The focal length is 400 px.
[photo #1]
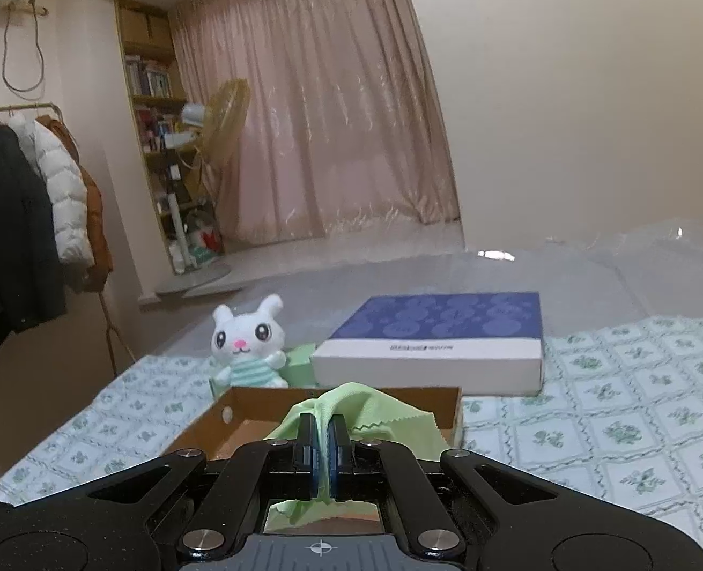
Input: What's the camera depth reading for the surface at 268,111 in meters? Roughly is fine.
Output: ~2.12 m
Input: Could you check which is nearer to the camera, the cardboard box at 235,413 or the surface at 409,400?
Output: The surface at 409,400
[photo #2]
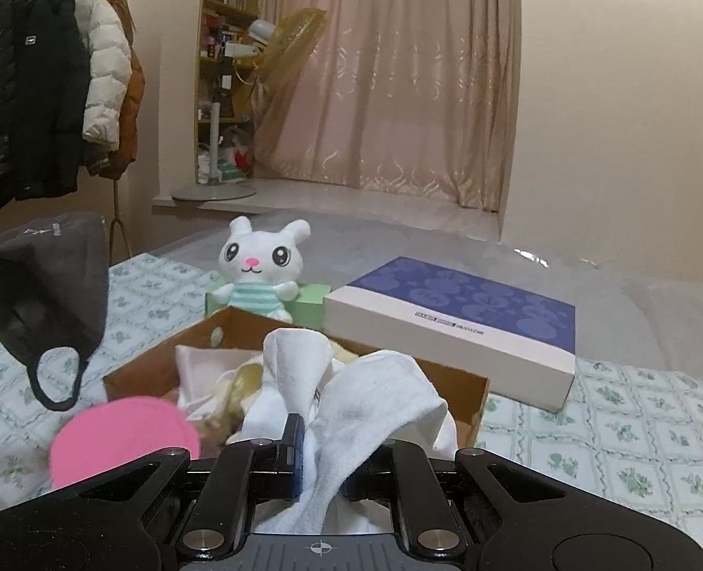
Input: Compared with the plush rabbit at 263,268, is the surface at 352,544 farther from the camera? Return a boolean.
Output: False
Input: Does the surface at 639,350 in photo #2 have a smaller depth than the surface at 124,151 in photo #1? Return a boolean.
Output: True
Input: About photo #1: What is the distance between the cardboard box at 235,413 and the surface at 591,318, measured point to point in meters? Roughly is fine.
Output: ~0.66 m
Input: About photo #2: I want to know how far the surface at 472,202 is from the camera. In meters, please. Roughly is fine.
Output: ~1.92 m
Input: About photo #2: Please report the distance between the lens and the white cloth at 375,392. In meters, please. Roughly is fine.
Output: ~0.12 m
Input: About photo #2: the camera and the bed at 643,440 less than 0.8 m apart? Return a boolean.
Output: True
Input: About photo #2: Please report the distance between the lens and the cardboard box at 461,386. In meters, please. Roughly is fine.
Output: ~0.41 m
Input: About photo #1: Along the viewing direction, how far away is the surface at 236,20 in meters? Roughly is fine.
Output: ~1.95 m
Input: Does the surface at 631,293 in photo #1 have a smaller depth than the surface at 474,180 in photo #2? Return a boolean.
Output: True
